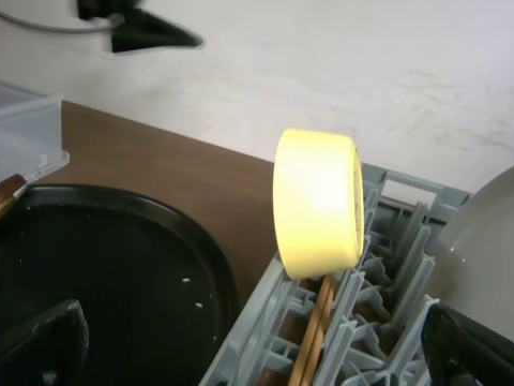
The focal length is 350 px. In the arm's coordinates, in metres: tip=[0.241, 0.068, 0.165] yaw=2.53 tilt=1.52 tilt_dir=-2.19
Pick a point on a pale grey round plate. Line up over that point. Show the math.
Pale grey round plate: at (513, 250)
Going straight down, the gripper lands: below the image
Gap right in the image ≈ 0.218 m
Gap up in the image ≈ 0.152 m
Image right, in the arm's axes = (cos(yaw), sin(yaw)) = (cos(2.53), sin(2.53)) = (-0.819, 0.574)
Image up, in the arm's axes = (-sin(yaw), cos(yaw)) = (-0.574, -0.819)
Move = gap right × image right + gap up × image up = 0.218 × (-0.819, 0.574) + 0.152 × (-0.574, -0.819) = (-0.266, 0.001) m
Target = tip + move = (0.241, 0.068) + (-0.266, 0.001) = (-0.025, 0.069) m
Distance to move = √((-0.266)² + 0.001²) = 0.266 m
Lined up before the move (within 0.02 m)? 0.266 ≥ 0.02, so no
